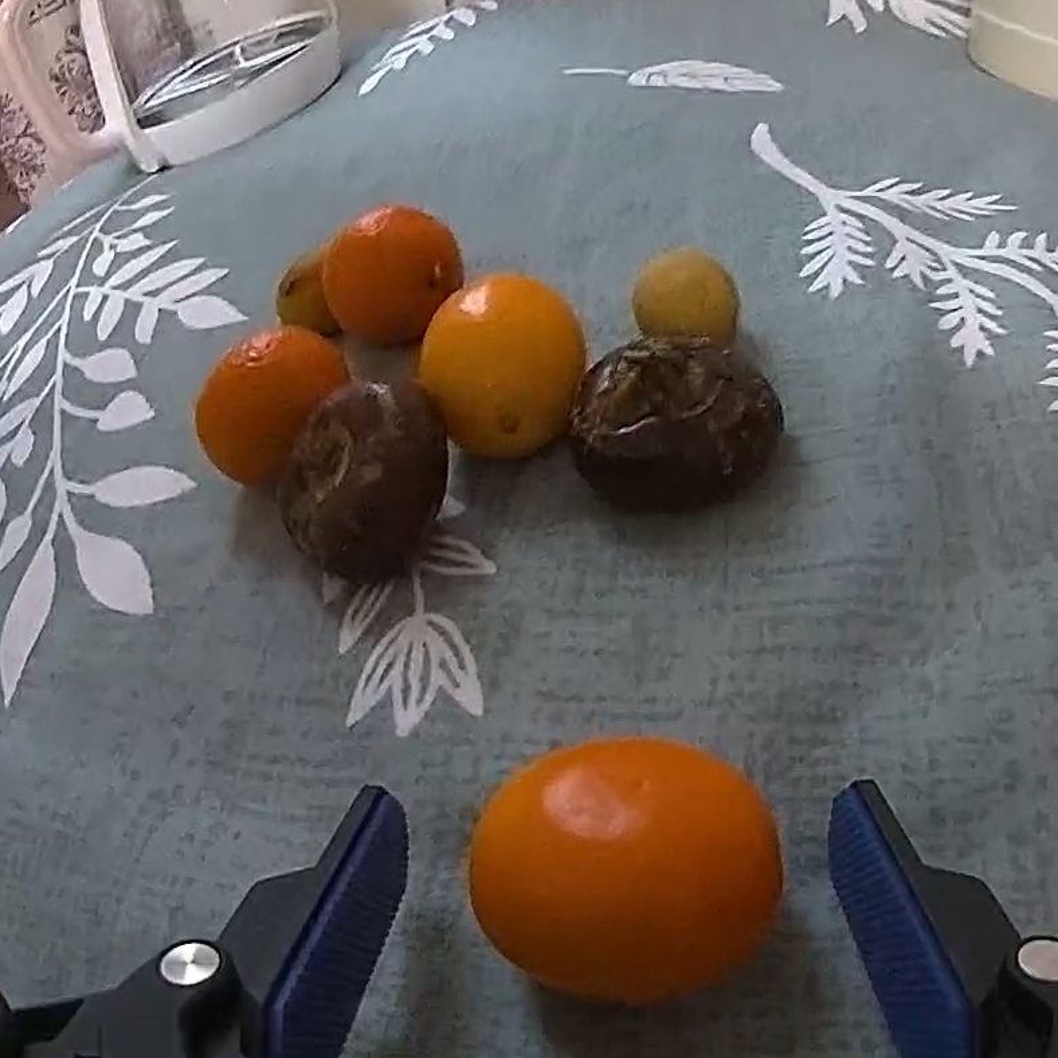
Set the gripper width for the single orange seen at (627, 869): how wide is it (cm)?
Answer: roughly 4.1 centimetres
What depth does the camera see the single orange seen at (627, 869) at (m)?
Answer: roughly 0.093 metres
